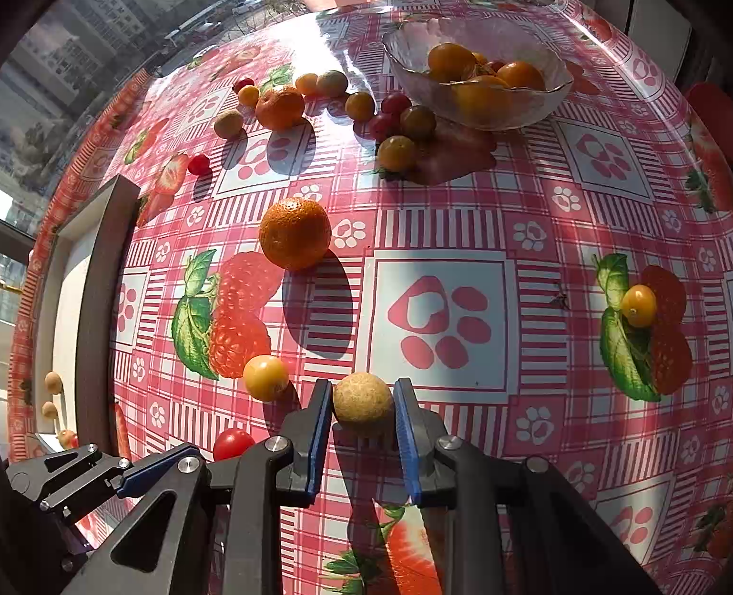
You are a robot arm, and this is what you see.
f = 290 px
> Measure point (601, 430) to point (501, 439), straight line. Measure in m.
Close to 0.057 m.
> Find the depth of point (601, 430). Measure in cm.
9.8 cm, roughly.
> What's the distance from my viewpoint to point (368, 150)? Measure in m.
Somewhere near 0.174 m.
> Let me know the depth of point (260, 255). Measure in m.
Close to 0.168 m.
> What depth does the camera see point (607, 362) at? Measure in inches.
Maybe 4.2 in.
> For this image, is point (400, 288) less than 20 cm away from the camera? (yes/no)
yes
